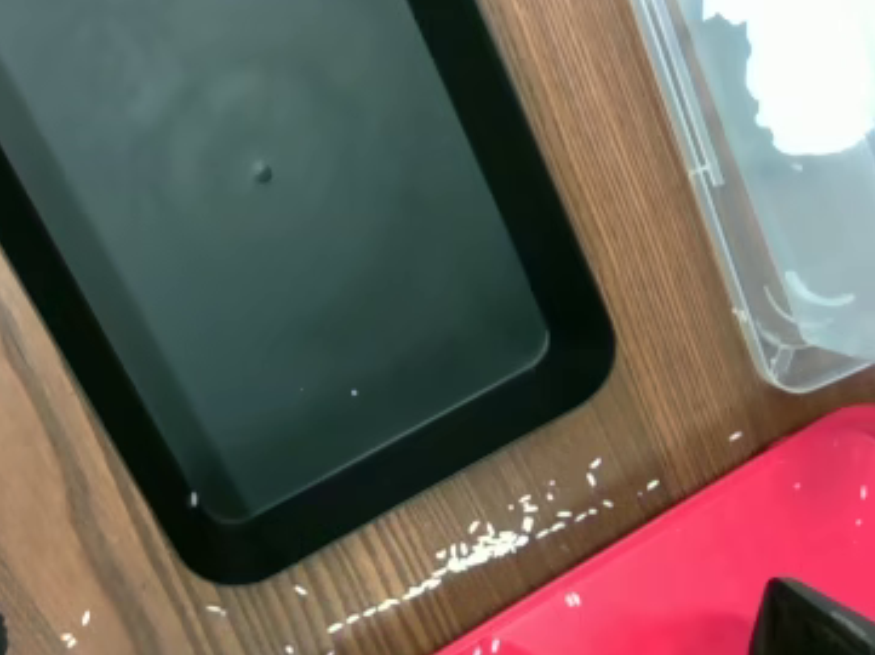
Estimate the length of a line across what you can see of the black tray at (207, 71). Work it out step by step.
True size ≈ 20.7 cm
Edges: (12, 261), (474, 5)
Size in pixels = √((474 - 12)² + (261 - 5)²) = 528 px
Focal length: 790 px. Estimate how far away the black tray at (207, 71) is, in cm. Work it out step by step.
Depth = focal length × true size / size in pixels = 790 × 20.7 / 528 = 31.0 cm
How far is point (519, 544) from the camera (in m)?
0.357
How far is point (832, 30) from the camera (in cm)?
26.2
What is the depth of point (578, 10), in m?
0.332
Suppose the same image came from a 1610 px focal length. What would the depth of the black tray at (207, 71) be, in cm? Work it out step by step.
Depth = focal length × true size / size in pixels = 1610 × 20.7 / 528 = 63.1 cm
